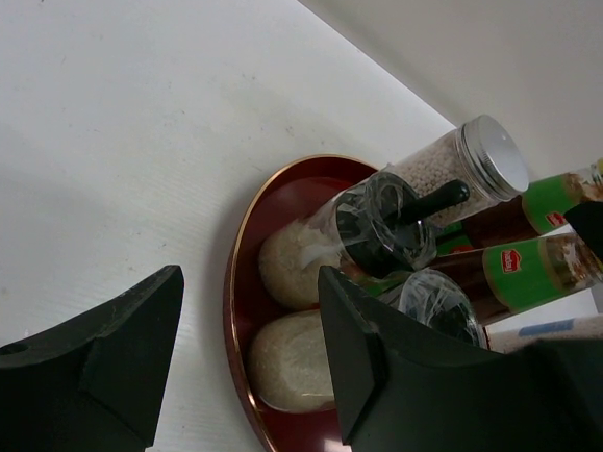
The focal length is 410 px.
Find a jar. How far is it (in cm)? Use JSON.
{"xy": [476, 153], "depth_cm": 24.9}
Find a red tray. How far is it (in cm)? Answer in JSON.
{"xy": [303, 443], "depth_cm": 27.2}
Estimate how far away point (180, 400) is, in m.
0.240
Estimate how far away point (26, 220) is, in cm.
22.7
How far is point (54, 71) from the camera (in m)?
0.270
